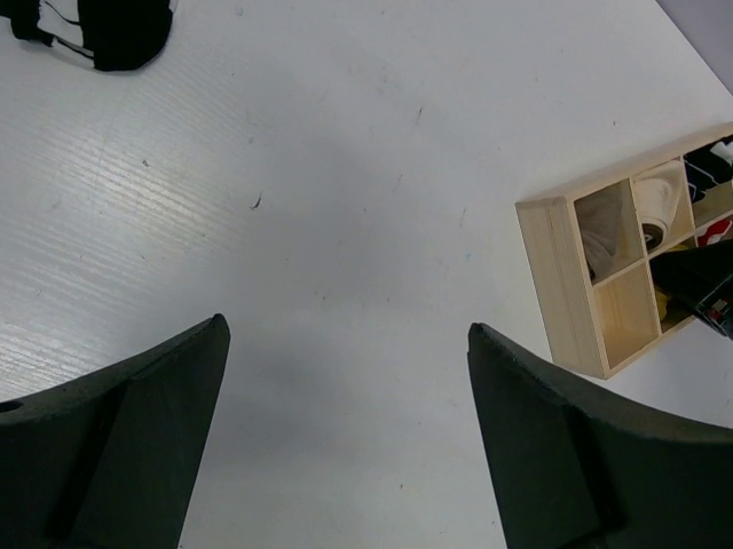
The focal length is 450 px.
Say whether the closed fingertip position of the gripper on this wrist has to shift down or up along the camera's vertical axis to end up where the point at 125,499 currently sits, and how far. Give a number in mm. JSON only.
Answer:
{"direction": "down", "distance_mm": 26}

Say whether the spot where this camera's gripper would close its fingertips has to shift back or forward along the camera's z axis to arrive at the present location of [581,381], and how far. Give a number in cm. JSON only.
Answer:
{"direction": "back", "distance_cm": 5.3}

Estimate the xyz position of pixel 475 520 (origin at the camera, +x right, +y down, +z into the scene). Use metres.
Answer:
(0.096, 0.212, 0.386)

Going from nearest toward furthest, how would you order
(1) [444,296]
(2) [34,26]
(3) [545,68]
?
1. (2) [34,26]
2. (1) [444,296]
3. (3) [545,68]

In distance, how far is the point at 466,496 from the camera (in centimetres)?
38.0

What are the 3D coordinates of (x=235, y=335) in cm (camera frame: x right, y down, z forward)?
(-8.4, 3.8, 29.2)

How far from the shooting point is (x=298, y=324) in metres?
0.310

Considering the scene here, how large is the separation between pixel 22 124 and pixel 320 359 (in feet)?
0.731

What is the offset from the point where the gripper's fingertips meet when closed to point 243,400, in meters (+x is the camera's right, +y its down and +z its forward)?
(-0.075, 0.064, 0.147)

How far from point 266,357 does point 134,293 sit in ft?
0.299

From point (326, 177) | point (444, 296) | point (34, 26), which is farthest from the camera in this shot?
point (444, 296)

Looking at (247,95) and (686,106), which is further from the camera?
(686,106)

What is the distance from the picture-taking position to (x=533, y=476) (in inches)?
3.60

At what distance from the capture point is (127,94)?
0.260 m

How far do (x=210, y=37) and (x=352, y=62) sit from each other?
9.7cm

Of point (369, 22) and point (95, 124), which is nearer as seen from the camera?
point (95, 124)

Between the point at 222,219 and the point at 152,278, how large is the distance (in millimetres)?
56

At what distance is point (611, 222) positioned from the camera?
1.265 ft

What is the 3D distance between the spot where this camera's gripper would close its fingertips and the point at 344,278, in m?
0.175

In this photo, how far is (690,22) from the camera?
47.1 centimetres

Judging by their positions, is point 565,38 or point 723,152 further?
point 723,152

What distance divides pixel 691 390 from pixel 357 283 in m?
0.445

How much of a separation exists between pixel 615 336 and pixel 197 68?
416 mm

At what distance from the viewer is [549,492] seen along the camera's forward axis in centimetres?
8.3

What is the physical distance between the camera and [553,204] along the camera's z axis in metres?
0.369

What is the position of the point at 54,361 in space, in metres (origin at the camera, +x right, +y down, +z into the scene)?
(-0.175, 0.048, 0.250)

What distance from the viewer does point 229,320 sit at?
29.0cm
